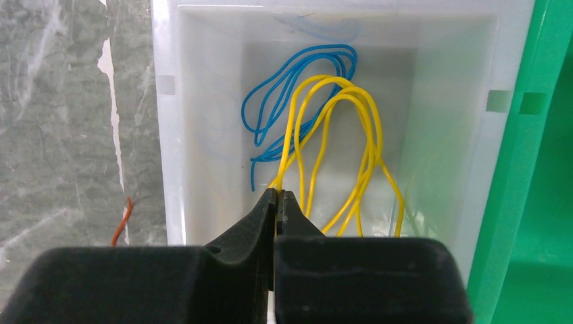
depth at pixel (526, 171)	10 centimeters.
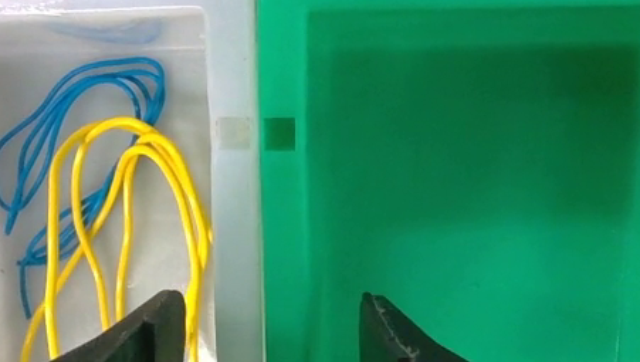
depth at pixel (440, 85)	20 centimeters.
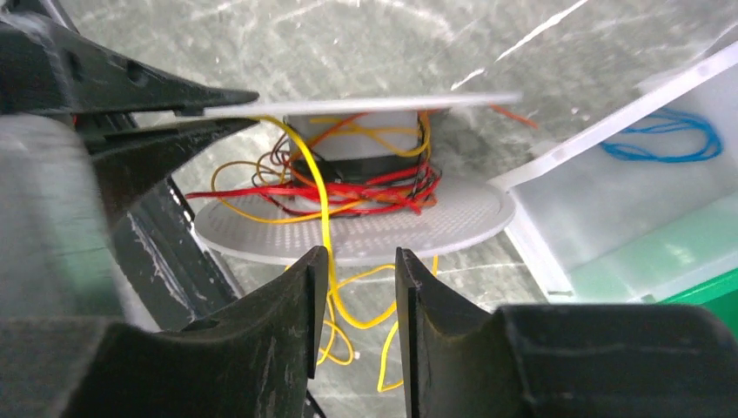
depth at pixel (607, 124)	23 centimeters.
